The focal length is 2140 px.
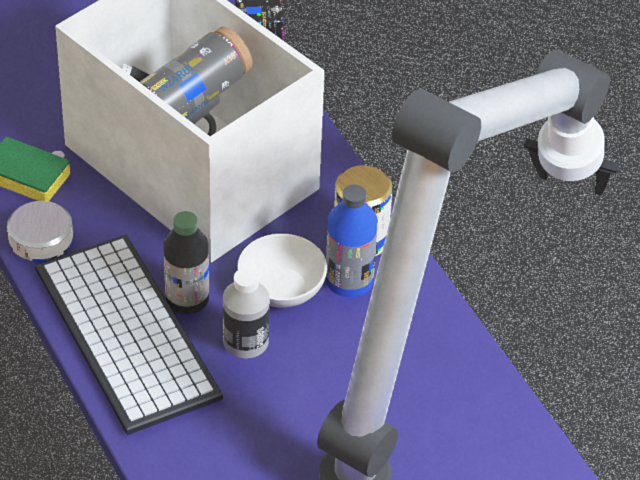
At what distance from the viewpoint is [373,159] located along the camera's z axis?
167.71 inches

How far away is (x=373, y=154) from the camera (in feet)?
14.01

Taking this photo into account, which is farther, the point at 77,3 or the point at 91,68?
the point at 77,3

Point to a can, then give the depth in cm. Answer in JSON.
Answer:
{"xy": [40, 231], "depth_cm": 280.6}

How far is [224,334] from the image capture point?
106.67 inches

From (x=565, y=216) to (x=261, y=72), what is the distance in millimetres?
1436

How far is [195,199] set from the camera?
276.5cm

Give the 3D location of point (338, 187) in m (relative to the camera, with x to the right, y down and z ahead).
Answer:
(0.024, -0.068, 2.773)

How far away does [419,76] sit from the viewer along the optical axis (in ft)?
14.53

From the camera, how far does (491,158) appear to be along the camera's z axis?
427.1 centimetres

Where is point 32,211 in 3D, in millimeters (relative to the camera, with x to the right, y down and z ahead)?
(-381, -38, 2830)

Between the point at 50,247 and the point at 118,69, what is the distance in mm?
252

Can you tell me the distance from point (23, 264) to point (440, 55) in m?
1.83

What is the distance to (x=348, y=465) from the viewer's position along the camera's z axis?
2506 millimetres

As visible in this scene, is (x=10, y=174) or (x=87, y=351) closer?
(x=87, y=351)

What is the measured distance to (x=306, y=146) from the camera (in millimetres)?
2835

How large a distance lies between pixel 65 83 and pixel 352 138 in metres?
1.49

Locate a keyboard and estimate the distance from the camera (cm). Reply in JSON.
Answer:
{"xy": [128, 334], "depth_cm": 271.5}
